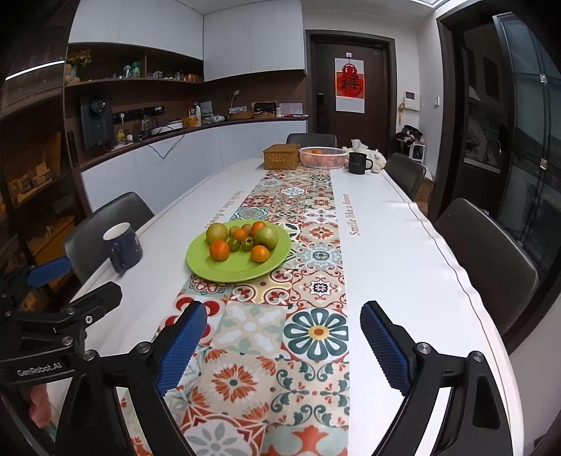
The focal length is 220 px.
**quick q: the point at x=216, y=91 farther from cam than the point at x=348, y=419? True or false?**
True.

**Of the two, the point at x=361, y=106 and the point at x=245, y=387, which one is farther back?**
The point at x=361, y=106.

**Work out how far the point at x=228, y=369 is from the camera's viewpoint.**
About 0.234 meters.

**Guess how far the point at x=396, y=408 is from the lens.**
About 0.171 meters.

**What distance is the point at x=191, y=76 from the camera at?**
About 1.572 meters.

